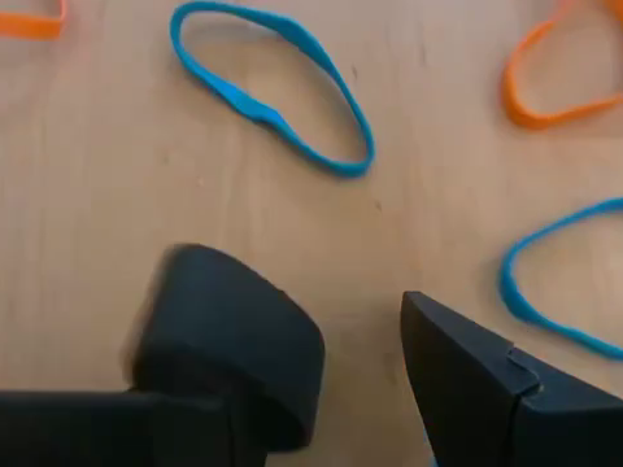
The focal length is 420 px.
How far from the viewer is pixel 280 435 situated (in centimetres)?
8.8

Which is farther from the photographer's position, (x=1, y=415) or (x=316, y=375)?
(x=316, y=375)

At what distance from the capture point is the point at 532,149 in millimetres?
129

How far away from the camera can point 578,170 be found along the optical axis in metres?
0.128

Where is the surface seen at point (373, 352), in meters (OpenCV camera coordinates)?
(0.016, 0.030, 0.107)

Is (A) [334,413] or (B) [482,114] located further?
(B) [482,114]

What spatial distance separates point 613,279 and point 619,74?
72 mm

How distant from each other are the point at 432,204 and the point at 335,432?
6.7cm

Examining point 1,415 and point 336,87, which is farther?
point 336,87

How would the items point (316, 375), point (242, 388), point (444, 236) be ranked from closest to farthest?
1. point (242, 388)
2. point (316, 375)
3. point (444, 236)

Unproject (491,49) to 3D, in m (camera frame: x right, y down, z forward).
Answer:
(0.059, -0.061, 0.140)

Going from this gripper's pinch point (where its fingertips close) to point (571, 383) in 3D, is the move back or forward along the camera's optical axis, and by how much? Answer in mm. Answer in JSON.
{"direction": "back", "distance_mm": 47}

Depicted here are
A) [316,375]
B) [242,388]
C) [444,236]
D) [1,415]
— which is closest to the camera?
[1,415]

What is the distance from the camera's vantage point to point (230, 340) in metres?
0.074

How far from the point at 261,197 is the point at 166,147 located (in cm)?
3.1

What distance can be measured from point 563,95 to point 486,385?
112 millimetres

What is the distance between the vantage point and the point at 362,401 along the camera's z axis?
10.3 centimetres

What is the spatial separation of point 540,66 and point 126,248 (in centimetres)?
14.1

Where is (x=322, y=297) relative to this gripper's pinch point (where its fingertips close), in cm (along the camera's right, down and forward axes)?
(-0.5, -0.3, 0.1)

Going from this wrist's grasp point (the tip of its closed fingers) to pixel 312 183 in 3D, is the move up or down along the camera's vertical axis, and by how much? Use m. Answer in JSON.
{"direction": "up", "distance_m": 0.034}

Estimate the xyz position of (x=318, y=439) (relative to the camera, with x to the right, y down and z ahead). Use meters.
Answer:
(0.002, 0.049, 0.100)

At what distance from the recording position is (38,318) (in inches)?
4.05

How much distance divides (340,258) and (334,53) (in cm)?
6.7

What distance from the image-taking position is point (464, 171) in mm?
125

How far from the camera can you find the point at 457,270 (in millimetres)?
116

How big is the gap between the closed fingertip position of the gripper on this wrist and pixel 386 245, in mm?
22

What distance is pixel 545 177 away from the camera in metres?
0.127
